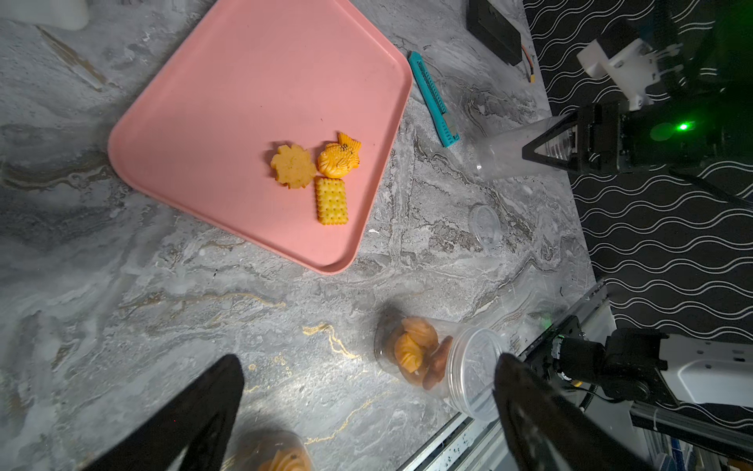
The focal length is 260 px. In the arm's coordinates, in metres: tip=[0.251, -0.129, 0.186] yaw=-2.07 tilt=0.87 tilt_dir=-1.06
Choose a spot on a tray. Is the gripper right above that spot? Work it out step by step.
Tray: pixel (244, 81)
Where the gripper would land: (268, 323)
Offset right in the image ≈ -0.042 m
Offset up in the image ≈ 0.212 m
Image right, in the arm's axes = (cos(yaw), sin(yaw)) = (cos(-2.07), sin(-2.07)) = (-0.479, -0.878)
Image up, in the arm's axes = (-sin(yaw), cos(yaw)) = (0.878, -0.479)
Move = offset right * image right + offset up * image up = -0.042 * (-0.479, -0.878) + 0.212 * (0.878, -0.479) = (0.206, -0.065) m
Goal = tip + move = (0.251, -0.129) + (0.206, -0.065) = (0.457, -0.194) m
Length of the move = sqrt(0.206^2 + (-0.065)^2) = 0.216 m
Lined up (within 0.02 m)? 0.216 >= 0.02, so no
